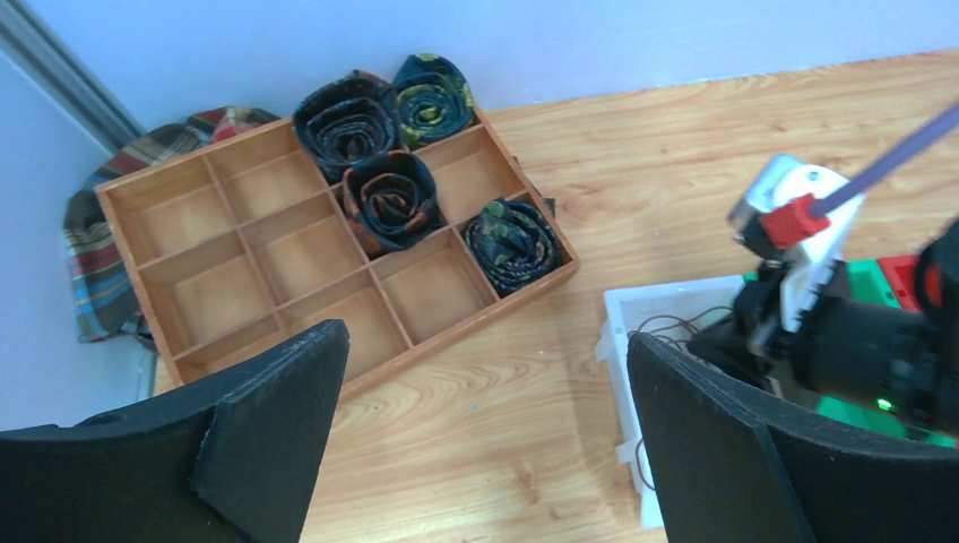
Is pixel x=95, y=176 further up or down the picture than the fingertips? Up.
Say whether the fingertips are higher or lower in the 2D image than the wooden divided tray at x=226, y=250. Lower.
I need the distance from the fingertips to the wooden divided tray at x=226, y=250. About 371 mm.
